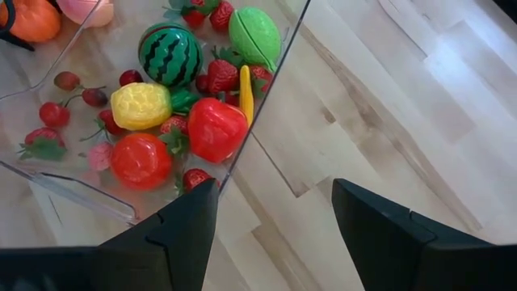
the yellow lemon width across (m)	0.054
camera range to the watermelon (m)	0.245
